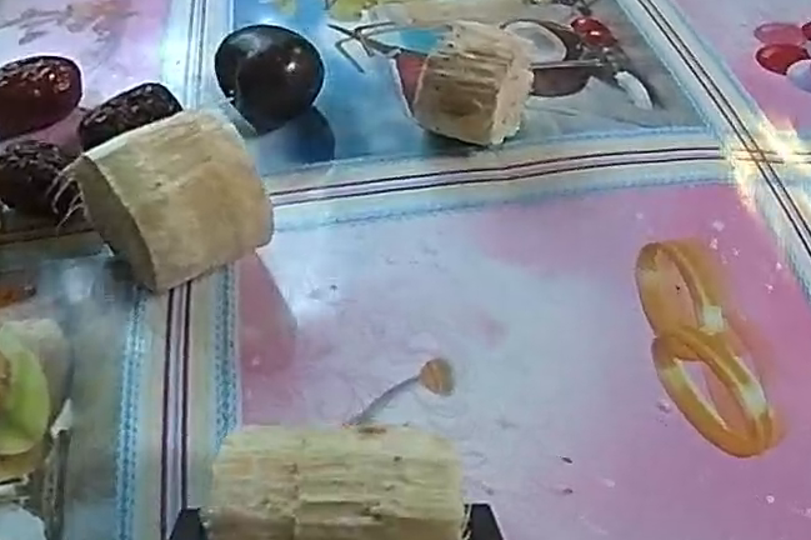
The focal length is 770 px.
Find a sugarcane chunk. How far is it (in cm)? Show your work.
Position in the image: (334, 524)
Endpoints: (207, 508), (463, 530)
Apparent size = √((463 − 207)² + (530 − 508)²) = 257 px
True size ≈ 3.5 cm
Depth = focal length × true size / apparent size = 770 × 3.5 / 257 = 10.5 cm
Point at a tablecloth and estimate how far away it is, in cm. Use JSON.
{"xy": [774, 169], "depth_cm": 16.5}
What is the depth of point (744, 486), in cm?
12.0
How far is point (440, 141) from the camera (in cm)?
17.7
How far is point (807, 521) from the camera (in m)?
0.12
